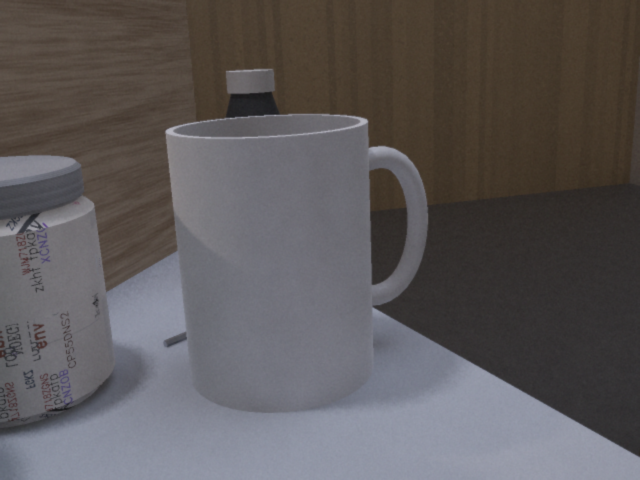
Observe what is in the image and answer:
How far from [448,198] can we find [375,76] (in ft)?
3.062

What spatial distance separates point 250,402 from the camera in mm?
283

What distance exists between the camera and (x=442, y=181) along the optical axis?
14.461 ft

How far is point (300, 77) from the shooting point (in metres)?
3.992

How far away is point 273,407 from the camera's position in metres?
0.282

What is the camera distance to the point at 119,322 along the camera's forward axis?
1.266ft

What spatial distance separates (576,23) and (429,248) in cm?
200.0

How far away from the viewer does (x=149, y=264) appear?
484mm

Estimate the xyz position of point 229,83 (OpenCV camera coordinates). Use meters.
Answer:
(-0.056, -0.097, 0.425)

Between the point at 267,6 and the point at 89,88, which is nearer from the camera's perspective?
the point at 89,88

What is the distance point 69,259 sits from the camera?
27.8 centimetres

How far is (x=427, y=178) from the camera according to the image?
4.374m

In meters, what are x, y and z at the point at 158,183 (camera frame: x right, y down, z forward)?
(-0.116, -0.040, 0.491)

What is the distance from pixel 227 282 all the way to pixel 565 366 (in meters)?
2.117

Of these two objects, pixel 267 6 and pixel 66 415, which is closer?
pixel 66 415

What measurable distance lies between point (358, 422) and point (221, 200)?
103mm

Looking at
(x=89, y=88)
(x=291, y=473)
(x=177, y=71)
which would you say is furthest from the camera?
(x=177, y=71)
